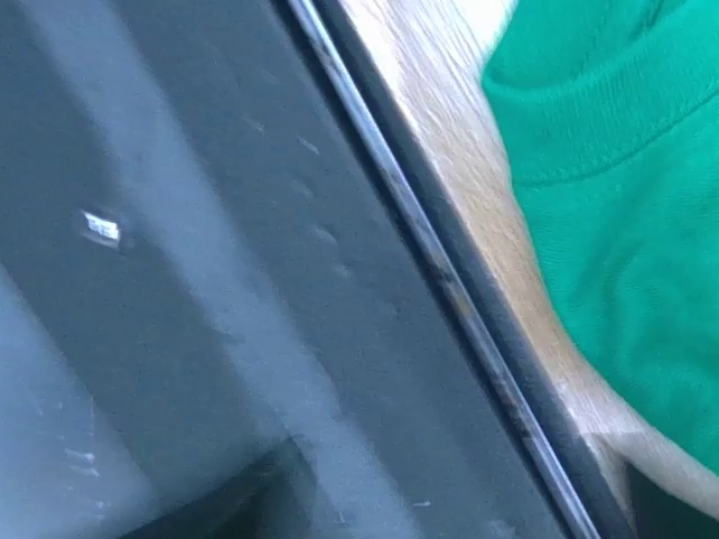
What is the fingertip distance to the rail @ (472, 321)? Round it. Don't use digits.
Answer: two inches
